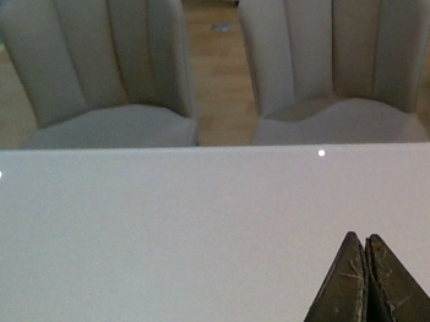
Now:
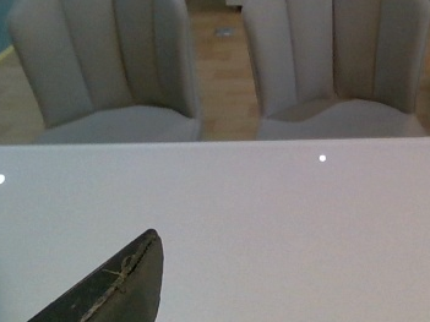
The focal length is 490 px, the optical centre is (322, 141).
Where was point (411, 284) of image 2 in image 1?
hidden
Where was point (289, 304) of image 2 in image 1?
[285, 321]
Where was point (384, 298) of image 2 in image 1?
hidden
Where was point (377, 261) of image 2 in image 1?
hidden
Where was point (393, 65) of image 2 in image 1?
[394, 64]
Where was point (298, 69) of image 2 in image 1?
[296, 67]
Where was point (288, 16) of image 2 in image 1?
[286, 13]
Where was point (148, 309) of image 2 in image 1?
on the gripper
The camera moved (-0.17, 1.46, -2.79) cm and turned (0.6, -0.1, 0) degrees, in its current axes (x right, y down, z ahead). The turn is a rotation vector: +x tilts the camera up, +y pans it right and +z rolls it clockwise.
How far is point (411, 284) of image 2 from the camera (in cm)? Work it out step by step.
In image 1: hidden, so can't triangulate
Depth ≈ 53.4 cm
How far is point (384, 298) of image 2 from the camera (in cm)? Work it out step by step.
In image 1: hidden, so can't triangulate
Depth ≈ 51.9 cm
